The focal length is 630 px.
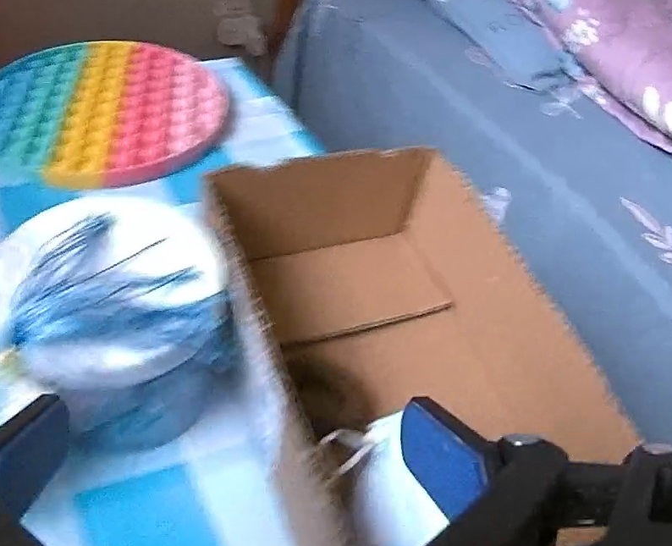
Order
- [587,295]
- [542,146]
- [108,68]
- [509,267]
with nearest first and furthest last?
1. [509,267]
2. [108,68]
3. [587,295]
4. [542,146]

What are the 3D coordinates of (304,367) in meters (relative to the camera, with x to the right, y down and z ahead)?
(-0.015, 0.047, 0.308)

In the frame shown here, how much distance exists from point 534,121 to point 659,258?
27.0 centimetres

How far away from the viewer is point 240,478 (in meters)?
0.272

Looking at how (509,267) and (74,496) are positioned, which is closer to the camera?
(74,496)

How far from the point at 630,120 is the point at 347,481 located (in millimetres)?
805

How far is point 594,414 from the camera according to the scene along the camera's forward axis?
256 millimetres

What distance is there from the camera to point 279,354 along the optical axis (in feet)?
1.038

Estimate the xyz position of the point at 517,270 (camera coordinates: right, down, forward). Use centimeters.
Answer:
(8.9, -0.1, 30.0)

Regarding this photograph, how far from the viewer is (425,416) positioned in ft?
0.437

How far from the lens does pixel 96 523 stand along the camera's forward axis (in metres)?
0.241

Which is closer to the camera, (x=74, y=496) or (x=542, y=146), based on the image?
(x=74, y=496)

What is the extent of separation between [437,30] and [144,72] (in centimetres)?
64.2

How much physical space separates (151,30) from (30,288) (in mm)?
1117

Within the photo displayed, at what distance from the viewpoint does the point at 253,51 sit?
1.275 meters

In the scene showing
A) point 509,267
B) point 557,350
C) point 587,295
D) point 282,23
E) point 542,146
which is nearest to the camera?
point 557,350

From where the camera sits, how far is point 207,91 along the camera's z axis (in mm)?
485

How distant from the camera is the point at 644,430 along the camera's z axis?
0.641 metres

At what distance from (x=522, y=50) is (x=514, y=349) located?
2.438 feet

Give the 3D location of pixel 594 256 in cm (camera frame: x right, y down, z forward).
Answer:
(29.8, -1.8, 68.0)

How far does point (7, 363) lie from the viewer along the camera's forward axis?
221 millimetres

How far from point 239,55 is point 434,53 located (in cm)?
54.5
